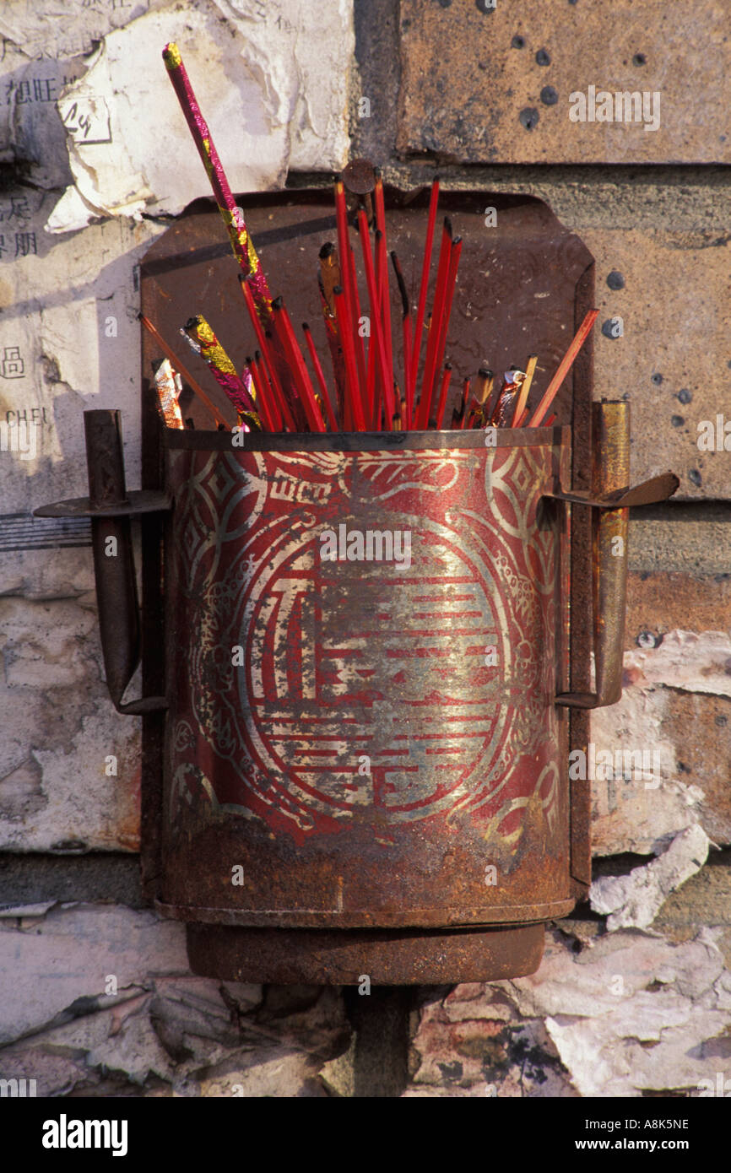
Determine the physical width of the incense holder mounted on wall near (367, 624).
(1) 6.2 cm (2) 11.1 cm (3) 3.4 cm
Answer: 2
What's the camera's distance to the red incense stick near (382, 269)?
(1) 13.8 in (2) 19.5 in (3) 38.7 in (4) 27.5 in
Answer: 1
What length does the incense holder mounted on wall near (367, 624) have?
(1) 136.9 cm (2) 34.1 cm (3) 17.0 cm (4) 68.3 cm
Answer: 3
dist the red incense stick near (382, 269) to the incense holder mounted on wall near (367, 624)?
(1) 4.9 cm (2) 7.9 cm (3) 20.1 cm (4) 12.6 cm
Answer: 2
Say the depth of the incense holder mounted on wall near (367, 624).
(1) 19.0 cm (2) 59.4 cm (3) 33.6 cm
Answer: 3
